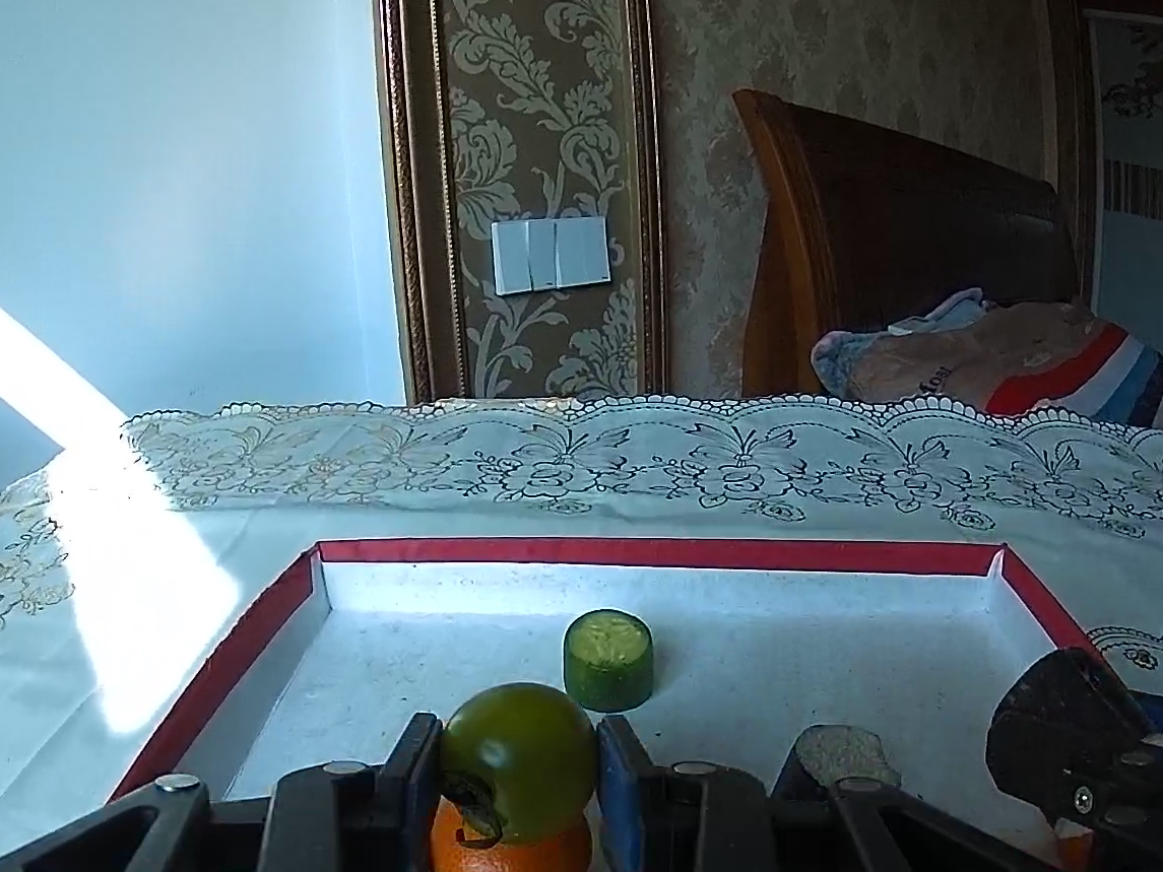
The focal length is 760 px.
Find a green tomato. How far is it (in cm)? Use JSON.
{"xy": [517, 751], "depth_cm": 14.2}
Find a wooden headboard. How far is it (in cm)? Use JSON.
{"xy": [879, 224], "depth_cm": 118.4}
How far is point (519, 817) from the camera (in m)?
0.14
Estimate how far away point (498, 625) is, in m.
0.32
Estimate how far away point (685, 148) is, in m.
1.02
